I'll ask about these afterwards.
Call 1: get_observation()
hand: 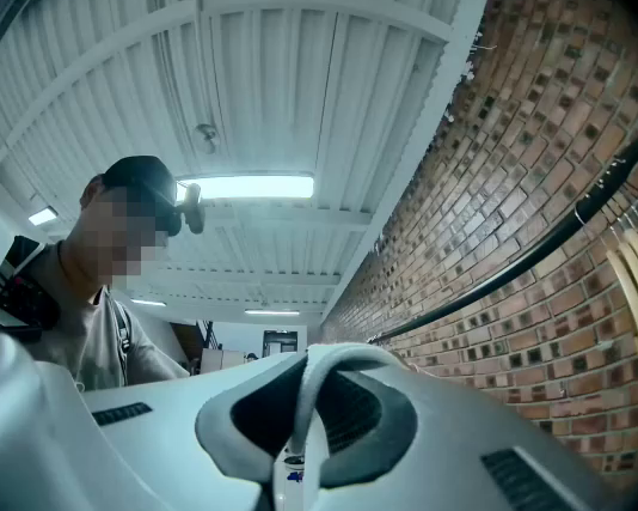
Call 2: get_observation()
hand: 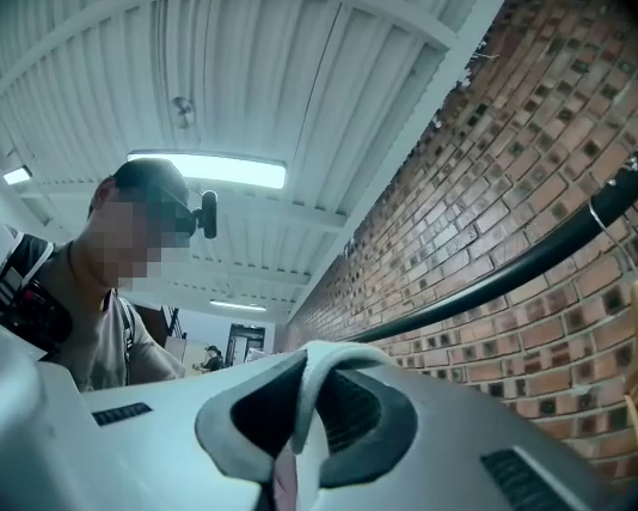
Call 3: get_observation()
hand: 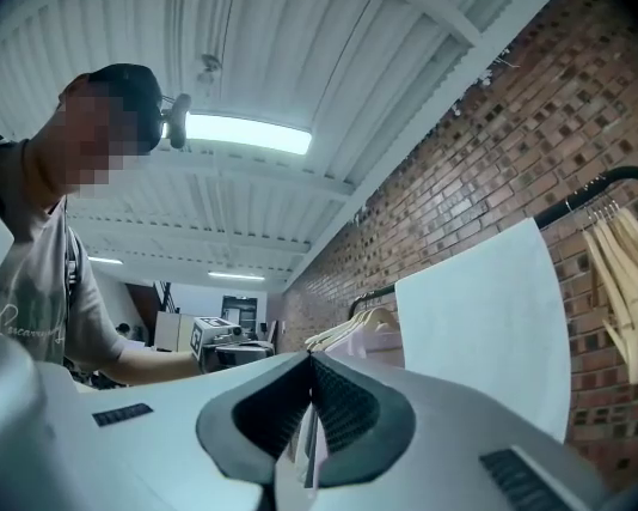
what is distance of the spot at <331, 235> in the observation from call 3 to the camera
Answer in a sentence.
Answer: It's 2.184 m away.
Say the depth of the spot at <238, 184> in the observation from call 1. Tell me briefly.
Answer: Estimated at 1.121 m.
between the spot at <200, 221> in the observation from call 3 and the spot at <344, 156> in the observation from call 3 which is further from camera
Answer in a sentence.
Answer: The spot at <200, 221> in the observation from call 3 is further.
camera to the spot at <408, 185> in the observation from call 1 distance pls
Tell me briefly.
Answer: Looks like 1.140 m.
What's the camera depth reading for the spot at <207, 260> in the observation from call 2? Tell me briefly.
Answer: Roughly 2.780 m from the viewpoint.
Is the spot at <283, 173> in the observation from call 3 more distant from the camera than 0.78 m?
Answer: yes
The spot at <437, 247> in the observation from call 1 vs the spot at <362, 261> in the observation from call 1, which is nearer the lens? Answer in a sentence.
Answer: Pretty sure it's the spot at <437, 247> in the observation from call 1.
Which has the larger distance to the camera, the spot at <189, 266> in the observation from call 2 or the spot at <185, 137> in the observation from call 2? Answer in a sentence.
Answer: That's the spot at <189, 266> in the observation from call 2.
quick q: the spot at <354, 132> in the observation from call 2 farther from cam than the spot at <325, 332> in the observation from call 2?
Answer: no
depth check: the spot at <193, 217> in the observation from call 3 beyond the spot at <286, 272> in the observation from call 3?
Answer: no
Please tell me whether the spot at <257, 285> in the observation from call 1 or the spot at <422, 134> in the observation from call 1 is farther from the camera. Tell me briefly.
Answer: Probably the spot at <257, 285> in the observation from call 1.
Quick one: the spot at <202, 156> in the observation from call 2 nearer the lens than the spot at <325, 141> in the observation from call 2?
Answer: yes
